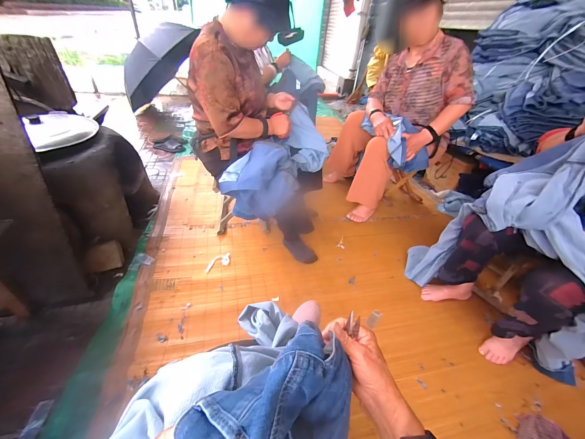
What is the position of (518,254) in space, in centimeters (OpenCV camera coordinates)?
(87.7, 13.4, 95.3)

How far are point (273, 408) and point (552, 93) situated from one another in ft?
5.538

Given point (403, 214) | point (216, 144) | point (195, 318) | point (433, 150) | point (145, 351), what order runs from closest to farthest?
point (145, 351) < point (195, 318) < point (216, 144) < point (433, 150) < point (403, 214)

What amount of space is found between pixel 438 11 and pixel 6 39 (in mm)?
1808

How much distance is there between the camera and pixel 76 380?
76.3 cm

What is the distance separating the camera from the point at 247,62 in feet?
3.106

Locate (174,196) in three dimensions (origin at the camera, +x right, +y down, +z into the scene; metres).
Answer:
(-0.695, -0.135, 1.453)

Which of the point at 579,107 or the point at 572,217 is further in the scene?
the point at 579,107

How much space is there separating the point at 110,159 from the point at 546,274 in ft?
5.035

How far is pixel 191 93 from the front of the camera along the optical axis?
0.903 meters

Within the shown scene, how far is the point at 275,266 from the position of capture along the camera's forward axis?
1.162 meters

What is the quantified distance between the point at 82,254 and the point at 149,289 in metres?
0.281

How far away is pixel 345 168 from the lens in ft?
5.216

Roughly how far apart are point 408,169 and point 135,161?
1327mm

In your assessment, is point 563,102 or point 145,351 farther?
point 563,102

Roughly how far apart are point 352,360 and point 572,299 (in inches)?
28.10

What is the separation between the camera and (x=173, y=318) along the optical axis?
3.035 ft

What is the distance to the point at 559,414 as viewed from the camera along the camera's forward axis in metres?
0.759

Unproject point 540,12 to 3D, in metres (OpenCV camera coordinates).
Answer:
(1.220, -1.019, 1.209)

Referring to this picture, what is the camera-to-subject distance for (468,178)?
149.8 cm

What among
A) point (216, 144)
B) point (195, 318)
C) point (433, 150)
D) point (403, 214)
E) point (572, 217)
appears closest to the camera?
point (572, 217)

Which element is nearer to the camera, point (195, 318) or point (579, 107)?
point (195, 318)

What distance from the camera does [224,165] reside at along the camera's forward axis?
1.064 m
